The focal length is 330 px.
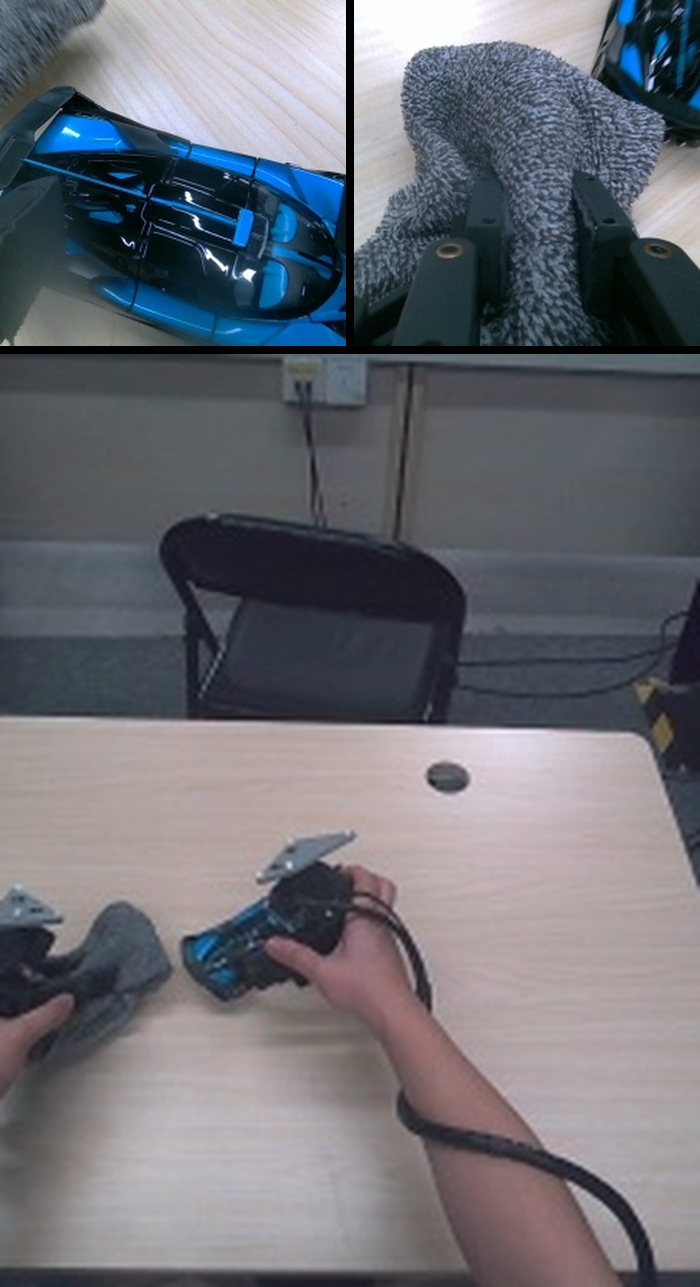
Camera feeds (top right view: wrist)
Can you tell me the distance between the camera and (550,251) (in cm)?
8.0

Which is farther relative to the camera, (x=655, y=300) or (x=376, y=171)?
(x=376, y=171)

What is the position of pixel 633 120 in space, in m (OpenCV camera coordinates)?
(0.035, -0.017, 0.113)

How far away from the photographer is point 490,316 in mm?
75

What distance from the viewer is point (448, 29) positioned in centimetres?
18.9

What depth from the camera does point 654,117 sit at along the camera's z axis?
0.120 meters

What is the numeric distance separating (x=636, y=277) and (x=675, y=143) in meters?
0.128

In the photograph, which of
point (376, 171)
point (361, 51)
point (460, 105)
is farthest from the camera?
point (361, 51)

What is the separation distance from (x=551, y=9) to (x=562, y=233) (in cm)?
17.7

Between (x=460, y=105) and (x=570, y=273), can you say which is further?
(x=460, y=105)

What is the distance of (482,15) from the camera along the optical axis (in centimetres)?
19.9

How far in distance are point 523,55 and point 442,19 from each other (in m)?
0.109

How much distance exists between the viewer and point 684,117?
14.6 centimetres

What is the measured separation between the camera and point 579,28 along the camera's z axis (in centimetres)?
21.0

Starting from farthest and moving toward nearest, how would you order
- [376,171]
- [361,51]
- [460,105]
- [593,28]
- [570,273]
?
[593,28] > [361,51] > [376,171] > [460,105] > [570,273]

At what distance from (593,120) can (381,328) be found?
79 millimetres

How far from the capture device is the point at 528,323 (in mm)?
72

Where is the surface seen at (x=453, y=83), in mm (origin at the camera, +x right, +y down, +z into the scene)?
(-24, -29, 107)

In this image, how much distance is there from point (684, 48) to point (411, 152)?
0.140m

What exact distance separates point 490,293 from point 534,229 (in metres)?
0.018

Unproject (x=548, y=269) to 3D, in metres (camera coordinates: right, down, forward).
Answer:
(0.005, 0.023, 0.078)

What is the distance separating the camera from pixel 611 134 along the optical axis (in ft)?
0.344

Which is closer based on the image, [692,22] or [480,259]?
[480,259]
